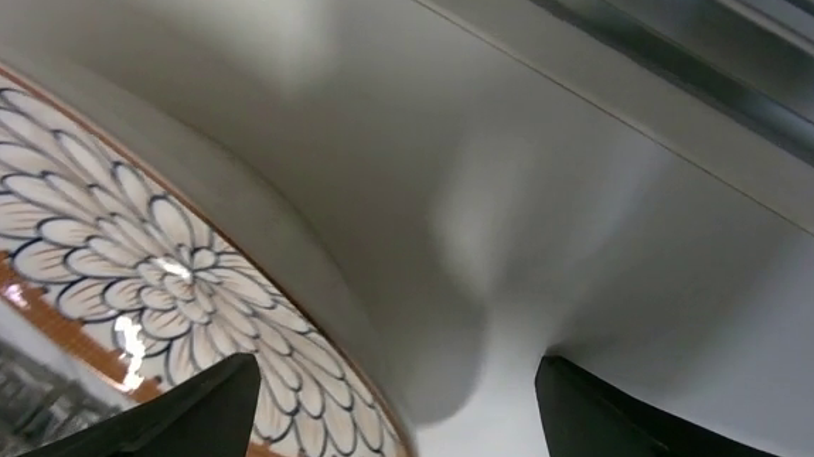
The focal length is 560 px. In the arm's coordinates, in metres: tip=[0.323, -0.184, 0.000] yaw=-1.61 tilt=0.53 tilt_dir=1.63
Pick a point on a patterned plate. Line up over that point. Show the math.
Patterned plate: at (68, 225)
Spot straight below the gripper: (424, 321)
Gap right in the image: about -0.147 m
Gap up in the image: about -0.022 m, ignoring height (the point only appears above the landing spot because of the viewpoint)
Image right, in the arm's axes = (cos(yaw), sin(yaw)) = (cos(-1.61), sin(-1.61)) = (-0.039, -0.999)
Image up, in the arm's axes = (-sin(yaw), cos(yaw)) = (0.999, -0.039)
Move = gap right * image right + gap up * image up = -0.147 * (-0.039, -0.999) + (-0.022) * (0.999, -0.039) = (-0.016, 0.148) m
Target = tip + move = (0.323, -0.184) + (-0.016, 0.148) = (0.307, -0.036) m
Length of the move = sqrt((-0.016)^2 + 0.148^2) = 0.149 m
Lined up to begin with (within 0.02 m)? 0.149 >= 0.02, so no
